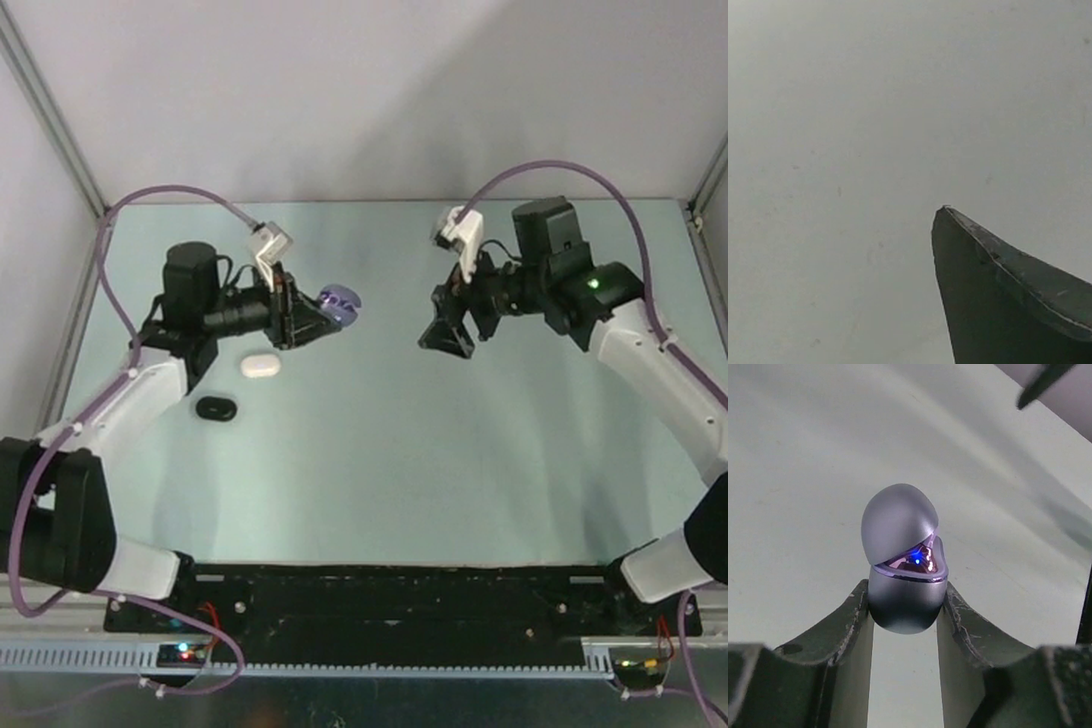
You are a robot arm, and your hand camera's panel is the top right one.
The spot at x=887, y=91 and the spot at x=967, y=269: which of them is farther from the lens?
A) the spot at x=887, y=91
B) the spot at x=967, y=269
A
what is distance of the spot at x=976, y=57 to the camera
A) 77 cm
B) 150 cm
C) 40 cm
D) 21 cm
C
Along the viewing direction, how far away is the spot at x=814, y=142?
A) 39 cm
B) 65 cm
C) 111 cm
A
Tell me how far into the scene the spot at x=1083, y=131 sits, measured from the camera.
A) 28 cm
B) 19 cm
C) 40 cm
C
